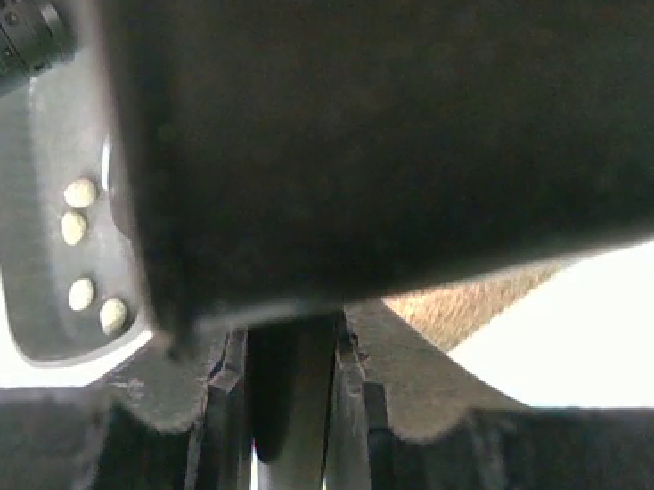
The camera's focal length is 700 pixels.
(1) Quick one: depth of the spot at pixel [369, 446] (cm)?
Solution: Around 6.6 cm.
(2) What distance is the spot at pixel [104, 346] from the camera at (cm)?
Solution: Looks like 69.0 cm.
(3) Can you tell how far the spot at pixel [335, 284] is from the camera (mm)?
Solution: Close to 63 mm.
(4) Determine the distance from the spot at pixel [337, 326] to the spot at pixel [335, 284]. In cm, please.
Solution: Somewhere around 4.4 cm.
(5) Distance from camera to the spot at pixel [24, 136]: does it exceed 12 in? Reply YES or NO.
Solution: YES
